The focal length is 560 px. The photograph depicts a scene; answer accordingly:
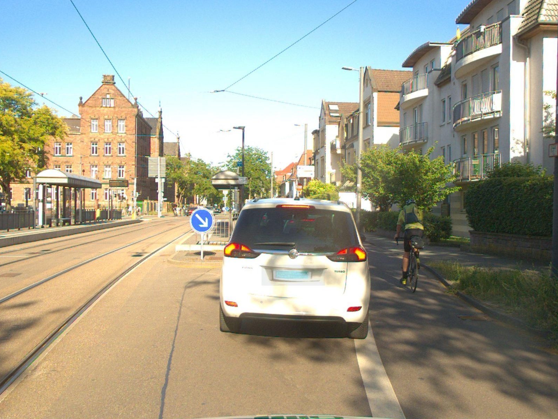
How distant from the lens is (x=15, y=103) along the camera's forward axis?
55590 mm

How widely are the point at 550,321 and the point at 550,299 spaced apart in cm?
57

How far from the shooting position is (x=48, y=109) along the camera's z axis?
55.1 metres

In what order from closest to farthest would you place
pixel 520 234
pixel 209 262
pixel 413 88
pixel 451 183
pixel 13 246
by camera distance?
pixel 209 262
pixel 520 234
pixel 13 246
pixel 451 183
pixel 413 88

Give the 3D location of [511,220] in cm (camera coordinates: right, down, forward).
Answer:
(680, 29, 1659)

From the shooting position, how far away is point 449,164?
29.4 meters

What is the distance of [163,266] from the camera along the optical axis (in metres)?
14.4

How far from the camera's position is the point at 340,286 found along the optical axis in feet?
20.6

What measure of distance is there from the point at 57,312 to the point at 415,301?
5893 mm

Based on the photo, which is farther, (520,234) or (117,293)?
(520,234)

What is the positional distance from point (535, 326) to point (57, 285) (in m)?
8.40

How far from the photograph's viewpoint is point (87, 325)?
23.7ft

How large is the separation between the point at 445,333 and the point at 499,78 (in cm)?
2166

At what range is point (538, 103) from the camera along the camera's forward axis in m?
24.1

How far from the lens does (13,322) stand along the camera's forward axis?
296 inches

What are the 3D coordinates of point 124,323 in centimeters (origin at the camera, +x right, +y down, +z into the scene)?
(-203, 143, 737)

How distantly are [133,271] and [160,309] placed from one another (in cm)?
539

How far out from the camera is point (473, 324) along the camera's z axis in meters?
7.87

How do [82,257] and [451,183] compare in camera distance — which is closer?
[82,257]

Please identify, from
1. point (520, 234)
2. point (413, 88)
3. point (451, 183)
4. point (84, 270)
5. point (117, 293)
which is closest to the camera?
point (117, 293)

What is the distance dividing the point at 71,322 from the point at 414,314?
495 cm

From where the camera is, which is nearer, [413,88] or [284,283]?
[284,283]

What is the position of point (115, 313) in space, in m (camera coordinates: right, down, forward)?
(-2.38, 1.44, 8.18)
